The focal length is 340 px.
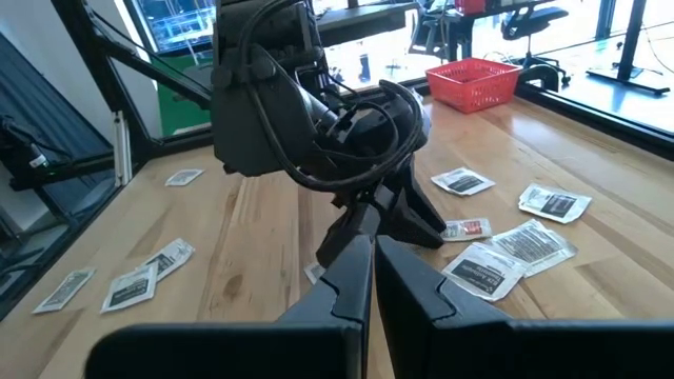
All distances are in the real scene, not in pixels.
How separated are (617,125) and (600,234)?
0.717 feet

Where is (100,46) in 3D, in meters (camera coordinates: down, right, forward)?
(-0.250, -0.426, 0.589)

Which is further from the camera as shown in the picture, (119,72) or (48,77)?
(48,77)

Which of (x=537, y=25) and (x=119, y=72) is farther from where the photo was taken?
(x=537, y=25)

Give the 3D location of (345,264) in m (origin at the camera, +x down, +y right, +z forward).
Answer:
(0.018, 0.000, 0.082)

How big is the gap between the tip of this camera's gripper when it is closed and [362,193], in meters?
0.17

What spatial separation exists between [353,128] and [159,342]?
252 millimetres

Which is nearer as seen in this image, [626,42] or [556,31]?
[626,42]

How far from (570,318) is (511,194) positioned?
154mm

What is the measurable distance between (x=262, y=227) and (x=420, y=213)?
0.19m

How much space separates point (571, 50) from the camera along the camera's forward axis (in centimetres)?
347.6

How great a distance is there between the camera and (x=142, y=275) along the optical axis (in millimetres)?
366

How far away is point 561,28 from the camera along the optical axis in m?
3.39

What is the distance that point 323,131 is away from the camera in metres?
0.27

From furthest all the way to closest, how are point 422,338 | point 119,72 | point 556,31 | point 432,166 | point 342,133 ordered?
point 556,31 → point 119,72 → point 432,166 → point 342,133 → point 422,338

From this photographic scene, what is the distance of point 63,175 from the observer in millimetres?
696

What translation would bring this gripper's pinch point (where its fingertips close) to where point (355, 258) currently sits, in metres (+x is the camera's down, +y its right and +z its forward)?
(-0.001, -0.008, -0.023)

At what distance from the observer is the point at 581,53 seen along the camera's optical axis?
345.8 cm

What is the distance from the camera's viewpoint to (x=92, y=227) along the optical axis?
485mm

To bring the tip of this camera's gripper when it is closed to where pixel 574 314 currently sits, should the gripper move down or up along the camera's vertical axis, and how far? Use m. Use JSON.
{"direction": "down", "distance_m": 0.067}

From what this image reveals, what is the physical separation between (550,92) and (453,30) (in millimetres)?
2094

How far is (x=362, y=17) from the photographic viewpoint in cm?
136.9

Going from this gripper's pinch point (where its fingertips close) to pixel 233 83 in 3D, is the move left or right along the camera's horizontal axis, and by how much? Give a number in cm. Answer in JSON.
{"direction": "left", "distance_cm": 7.3}

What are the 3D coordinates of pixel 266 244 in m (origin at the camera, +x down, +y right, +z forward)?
(0.060, -0.085, 0.374)

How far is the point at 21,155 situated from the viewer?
661mm

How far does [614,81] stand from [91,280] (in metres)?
3.86

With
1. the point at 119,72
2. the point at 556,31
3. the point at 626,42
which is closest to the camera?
the point at 119,72
